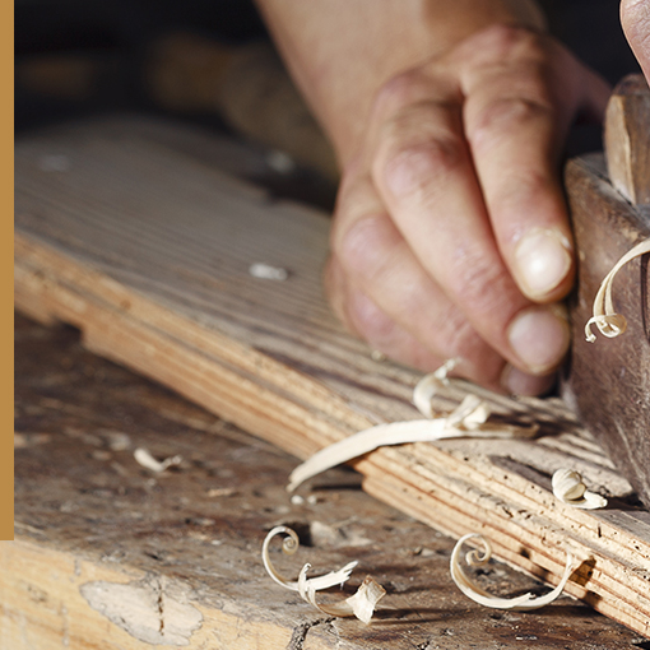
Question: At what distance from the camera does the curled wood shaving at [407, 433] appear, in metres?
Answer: 0.576 m.

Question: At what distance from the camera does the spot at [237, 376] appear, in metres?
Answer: 0.656 m.

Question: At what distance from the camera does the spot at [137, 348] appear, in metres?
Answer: 0.713 m.

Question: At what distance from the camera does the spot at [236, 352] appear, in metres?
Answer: 0.661 m.

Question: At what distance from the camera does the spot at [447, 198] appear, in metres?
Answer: 0.605 m.

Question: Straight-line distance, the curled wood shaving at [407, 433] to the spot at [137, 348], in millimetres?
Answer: 178 mm.

